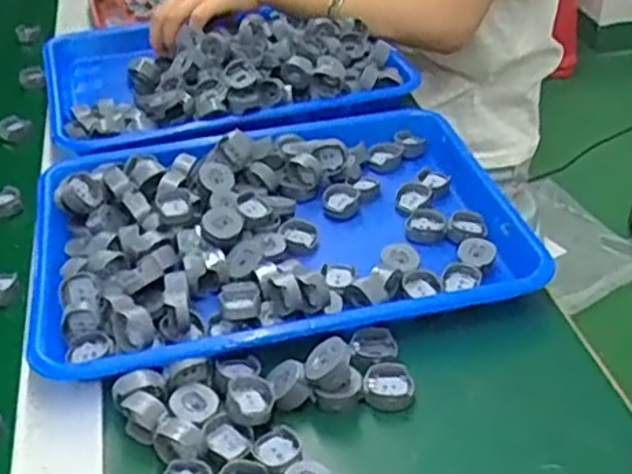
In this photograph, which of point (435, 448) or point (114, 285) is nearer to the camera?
point (435, 448)

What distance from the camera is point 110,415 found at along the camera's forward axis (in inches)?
18.21

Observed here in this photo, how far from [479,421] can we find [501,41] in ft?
1.83

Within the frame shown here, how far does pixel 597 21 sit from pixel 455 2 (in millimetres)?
1660

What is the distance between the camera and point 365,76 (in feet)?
2.44

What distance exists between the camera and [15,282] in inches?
22.71

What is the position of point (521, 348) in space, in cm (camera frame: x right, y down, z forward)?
(12.9, 7.0, 50.0)

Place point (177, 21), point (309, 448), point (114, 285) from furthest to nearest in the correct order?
point (177, 21) → point (114, 285) → point (309, 448)

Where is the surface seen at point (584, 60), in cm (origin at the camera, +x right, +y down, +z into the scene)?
(80.9, -53.0, 240.0)

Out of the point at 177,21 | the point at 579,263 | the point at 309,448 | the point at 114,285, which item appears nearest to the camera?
the point at 309,448

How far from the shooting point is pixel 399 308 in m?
0.50

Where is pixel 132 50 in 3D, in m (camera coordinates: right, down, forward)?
(-0.187, -0.191, 0.828)

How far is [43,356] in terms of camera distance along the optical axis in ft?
1.54

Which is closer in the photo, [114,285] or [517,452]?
[517,452]

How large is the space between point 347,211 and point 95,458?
25.5 cm

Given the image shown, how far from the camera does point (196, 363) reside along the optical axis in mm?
470

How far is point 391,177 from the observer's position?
648 millimetres

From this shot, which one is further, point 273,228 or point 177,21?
point 177,21

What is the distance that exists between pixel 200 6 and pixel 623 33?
1.90 m

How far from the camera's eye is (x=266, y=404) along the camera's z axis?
455 mm

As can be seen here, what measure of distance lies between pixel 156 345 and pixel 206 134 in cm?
23.1

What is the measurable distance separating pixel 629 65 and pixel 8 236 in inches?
85.80

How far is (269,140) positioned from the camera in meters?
0.64
